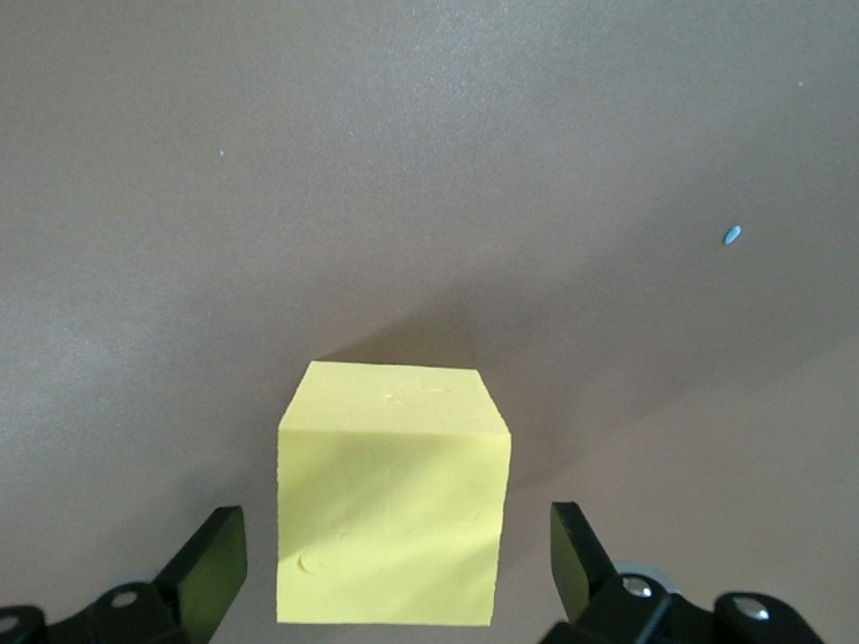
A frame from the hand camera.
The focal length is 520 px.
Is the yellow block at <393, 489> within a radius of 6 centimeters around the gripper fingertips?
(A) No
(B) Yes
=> B
